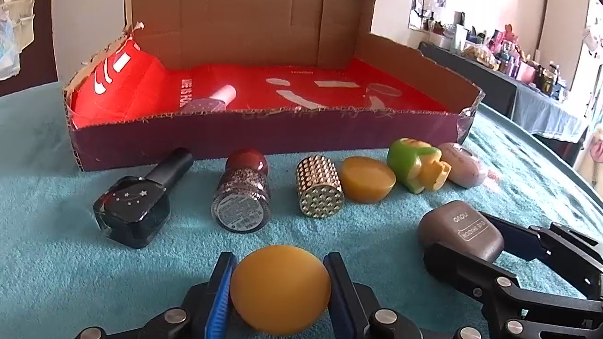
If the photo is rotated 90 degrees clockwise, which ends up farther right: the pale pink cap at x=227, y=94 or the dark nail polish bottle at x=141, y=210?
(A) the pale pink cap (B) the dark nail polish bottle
(A) the pale pink cap
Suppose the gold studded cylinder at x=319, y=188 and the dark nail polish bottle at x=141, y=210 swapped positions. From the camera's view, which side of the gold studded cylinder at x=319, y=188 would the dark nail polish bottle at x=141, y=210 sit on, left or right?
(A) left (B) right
(B) right
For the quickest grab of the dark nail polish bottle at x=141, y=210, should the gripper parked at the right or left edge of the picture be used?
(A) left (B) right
(A) left
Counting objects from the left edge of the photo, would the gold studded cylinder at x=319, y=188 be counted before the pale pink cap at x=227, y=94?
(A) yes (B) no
(B) no
